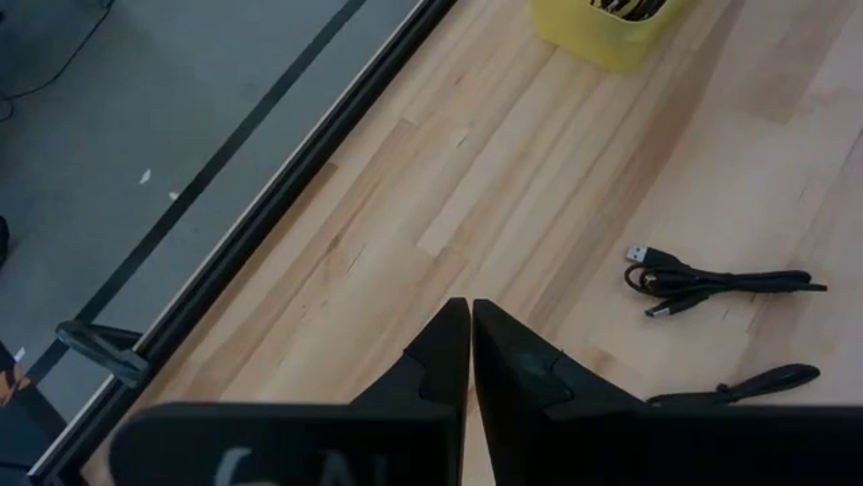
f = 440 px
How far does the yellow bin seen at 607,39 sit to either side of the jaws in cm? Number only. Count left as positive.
-14.5
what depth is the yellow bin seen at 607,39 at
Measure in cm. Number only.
39.4
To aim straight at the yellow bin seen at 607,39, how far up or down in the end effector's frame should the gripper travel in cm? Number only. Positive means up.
9.8
